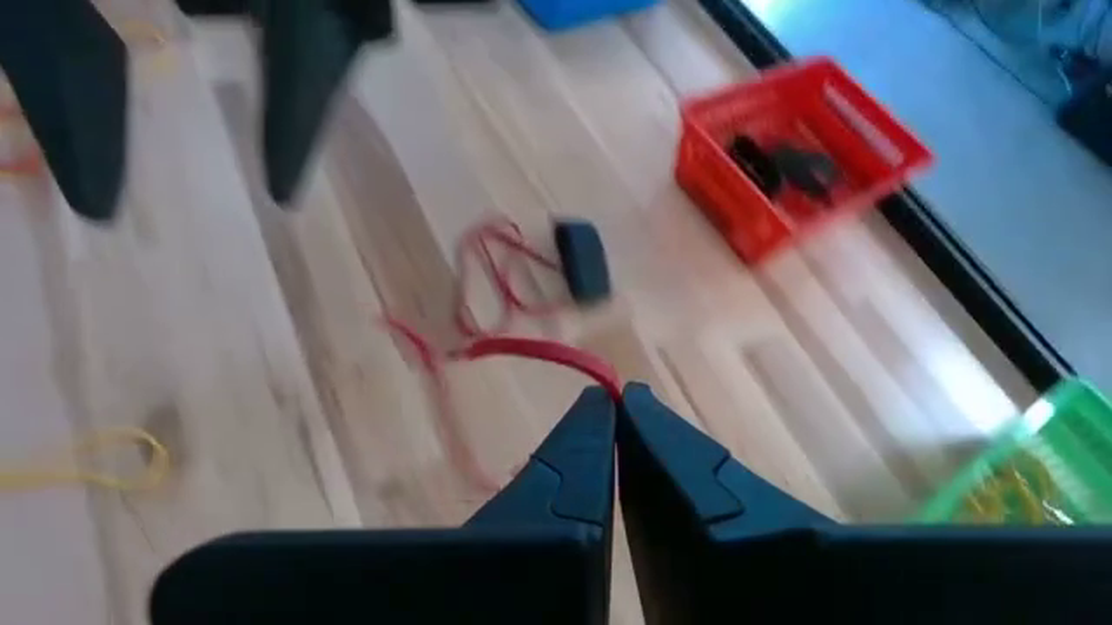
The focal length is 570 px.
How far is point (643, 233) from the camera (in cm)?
36.6
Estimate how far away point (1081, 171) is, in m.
2.076
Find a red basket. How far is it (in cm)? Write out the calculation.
Position in the image: (805, 106)
Edges: (761, 78), (829, 221)
Size in pixels = √((829 − 761)² + (221 − 78)²) = 158 px
Physical size ≈ 11.1 cm
Depth = focal length × physical size ÷ size in pixels = 570 × 11.1 ÷ 158 = 40.0 cm
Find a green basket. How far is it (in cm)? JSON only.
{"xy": [1036, 483], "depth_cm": 32.3}
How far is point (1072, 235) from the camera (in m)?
1.884
